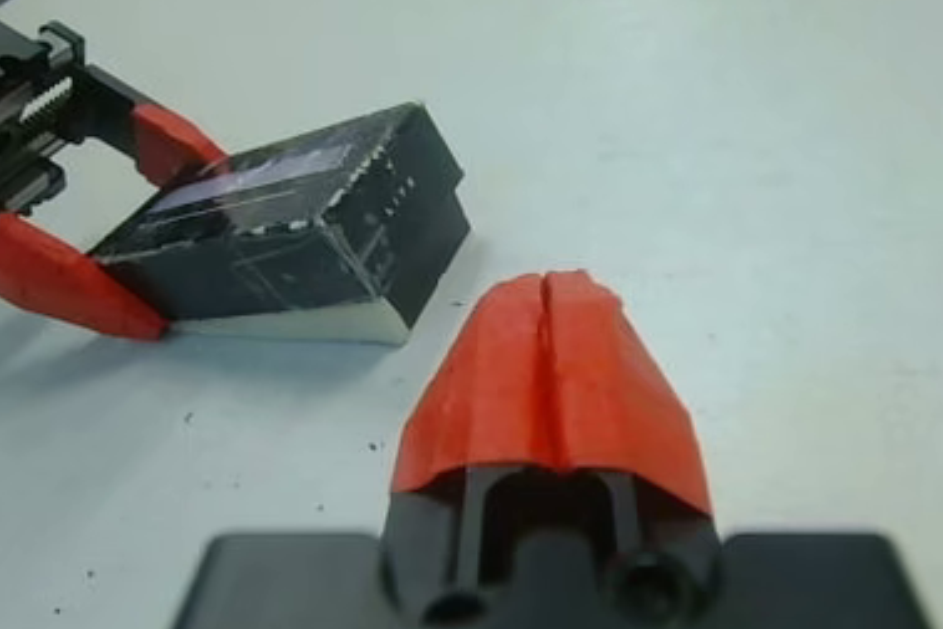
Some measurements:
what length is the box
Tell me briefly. Somewhere around 99 mm.
